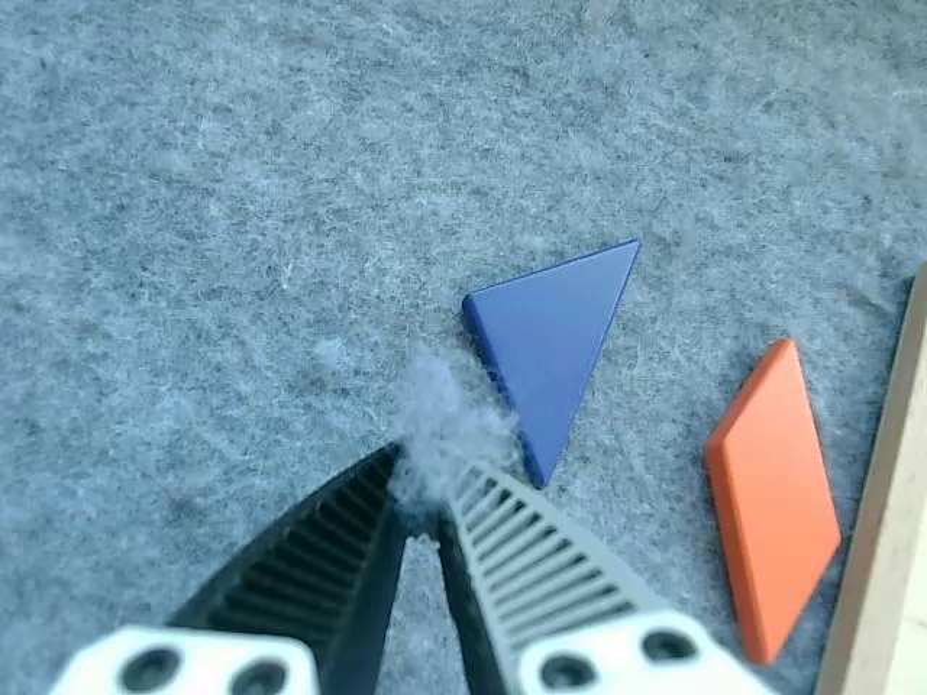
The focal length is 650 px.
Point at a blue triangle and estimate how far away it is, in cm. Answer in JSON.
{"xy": [539, 325], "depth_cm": 14.6}
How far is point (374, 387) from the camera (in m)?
0.145
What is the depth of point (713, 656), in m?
0.072
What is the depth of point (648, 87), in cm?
17.5
